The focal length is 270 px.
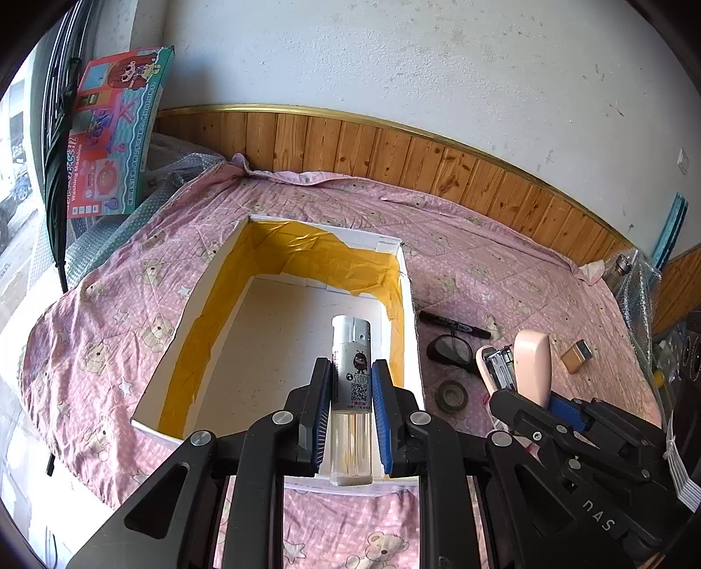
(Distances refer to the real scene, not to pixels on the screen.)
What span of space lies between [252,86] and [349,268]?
60.7 centimetres

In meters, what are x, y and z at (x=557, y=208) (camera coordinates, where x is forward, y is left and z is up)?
(0.611, -0.638, 0.271)

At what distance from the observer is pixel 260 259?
1.315ft

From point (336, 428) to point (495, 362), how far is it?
105mm

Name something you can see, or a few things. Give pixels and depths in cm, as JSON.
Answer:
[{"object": "lighter", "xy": [352, 381], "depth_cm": 11.4}, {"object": "open box", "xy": [406, 307], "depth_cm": 28.4}]

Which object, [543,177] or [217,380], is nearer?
[217,380]

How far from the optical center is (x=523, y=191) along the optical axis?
613 mm

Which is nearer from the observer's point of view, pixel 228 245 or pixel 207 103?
pixel 228 245

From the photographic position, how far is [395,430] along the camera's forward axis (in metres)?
0.075

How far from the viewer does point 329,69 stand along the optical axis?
0.491 m

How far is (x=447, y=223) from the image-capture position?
692 millimetres

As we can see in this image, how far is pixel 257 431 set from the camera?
71mm

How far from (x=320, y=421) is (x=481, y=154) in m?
0.742

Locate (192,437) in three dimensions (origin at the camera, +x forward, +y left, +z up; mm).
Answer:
(65, 49, -44)

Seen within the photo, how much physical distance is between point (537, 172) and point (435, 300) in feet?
1.755

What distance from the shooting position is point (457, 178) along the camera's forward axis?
64.1 centimetres

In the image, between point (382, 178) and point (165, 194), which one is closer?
point (165, 194)

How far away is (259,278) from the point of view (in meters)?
0.426
